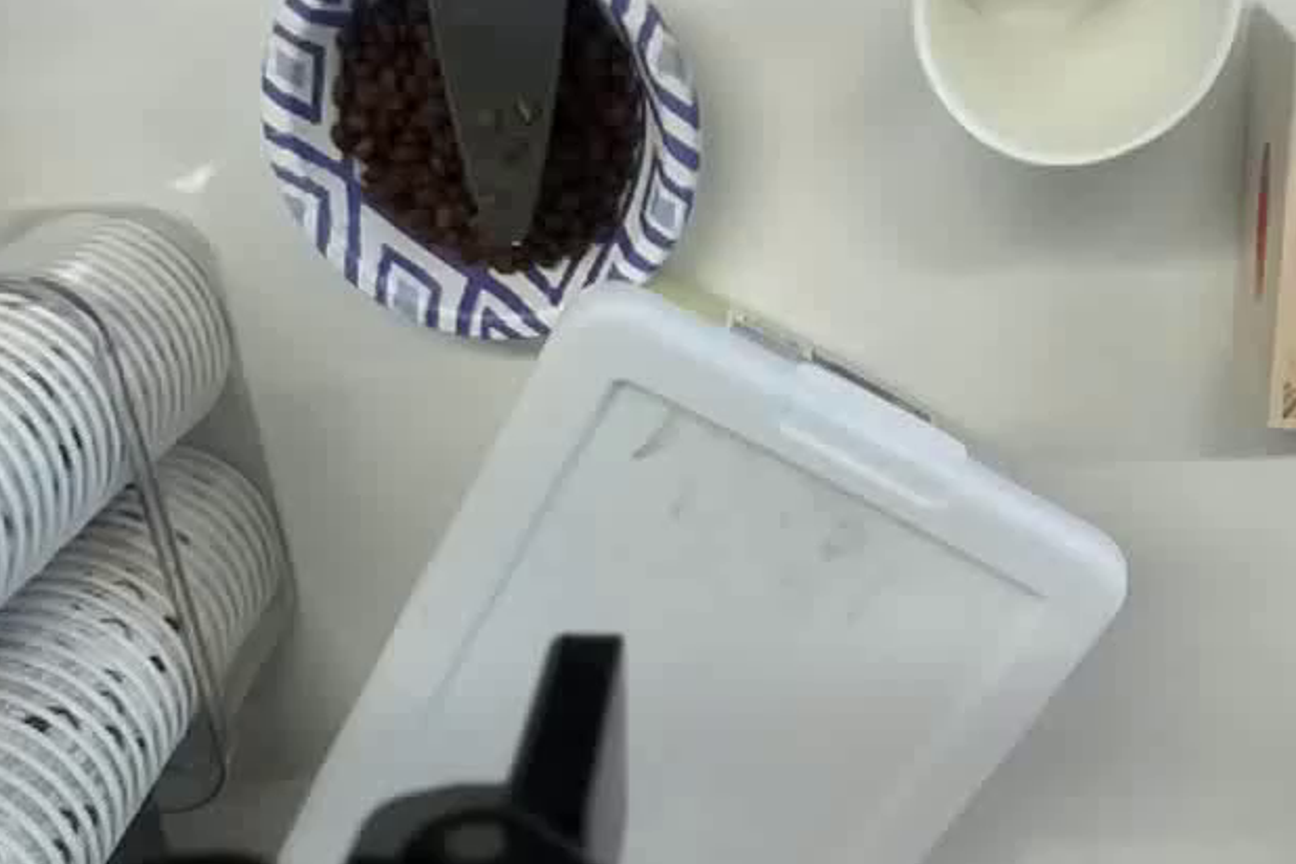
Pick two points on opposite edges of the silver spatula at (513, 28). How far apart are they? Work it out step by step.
Physical span: about 4.7 cm
Opposite edges: (430, 41), (567, 20)
Span in the image = sqrt((567 - 430)^2 + (41 - 20)^2) = 139 px
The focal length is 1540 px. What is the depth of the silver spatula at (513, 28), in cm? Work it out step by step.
Depth = focal length * physical span / span in the image = 1540 * 4.7 / 139 = 52.1 cm
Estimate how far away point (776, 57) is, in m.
0.54
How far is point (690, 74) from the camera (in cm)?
54.3
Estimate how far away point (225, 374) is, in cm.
60.4
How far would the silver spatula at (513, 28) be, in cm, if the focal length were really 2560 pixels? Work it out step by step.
Depth = focal length * physical span / span in the image = 2560 * 4.7 / 139 = 86.6 cm
